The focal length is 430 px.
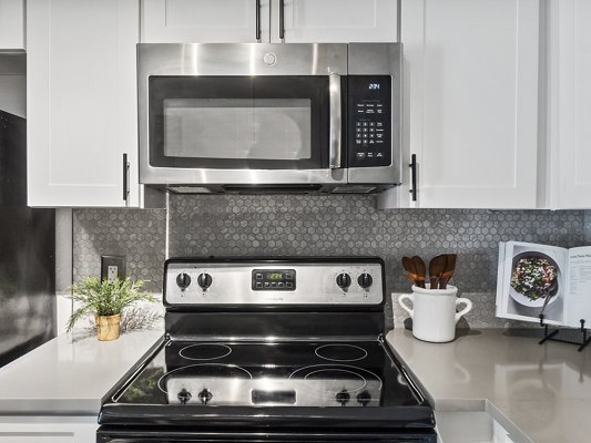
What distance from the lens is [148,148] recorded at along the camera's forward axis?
4.11 ft

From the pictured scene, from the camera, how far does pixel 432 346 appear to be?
144 centimetres

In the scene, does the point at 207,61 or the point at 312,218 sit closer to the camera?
the point at 207,61

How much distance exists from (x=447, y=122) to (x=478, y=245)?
1.86 feet

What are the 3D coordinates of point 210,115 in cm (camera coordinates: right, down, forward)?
(-25, -31, 126)

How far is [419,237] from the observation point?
5.45 feet

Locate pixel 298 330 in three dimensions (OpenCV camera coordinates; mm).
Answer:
(12, 394, 1557)

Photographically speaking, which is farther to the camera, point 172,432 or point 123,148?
point 123,148

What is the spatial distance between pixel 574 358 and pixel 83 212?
1765 millimetres

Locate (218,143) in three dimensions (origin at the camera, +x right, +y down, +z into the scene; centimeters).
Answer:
(-22, -23, 126)

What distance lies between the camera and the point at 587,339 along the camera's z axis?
153cm

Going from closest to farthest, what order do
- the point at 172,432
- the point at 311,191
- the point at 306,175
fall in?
the point at 172,432 → the point at 306,175 → the point at 311,191

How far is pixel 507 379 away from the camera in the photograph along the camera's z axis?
3.80 ft

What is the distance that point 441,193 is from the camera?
4.35 feet

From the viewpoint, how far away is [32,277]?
1.49 metres

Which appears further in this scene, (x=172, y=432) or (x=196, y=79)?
(x=196, y=79)

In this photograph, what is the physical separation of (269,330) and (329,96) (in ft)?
2.74

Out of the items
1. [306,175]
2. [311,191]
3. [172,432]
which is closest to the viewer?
[172,432]

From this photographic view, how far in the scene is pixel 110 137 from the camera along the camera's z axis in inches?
51.5

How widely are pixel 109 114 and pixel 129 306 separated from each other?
73cm

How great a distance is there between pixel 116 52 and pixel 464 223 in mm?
1344

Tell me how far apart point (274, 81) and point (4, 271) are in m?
1.02

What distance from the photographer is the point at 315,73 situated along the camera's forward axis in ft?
4.14
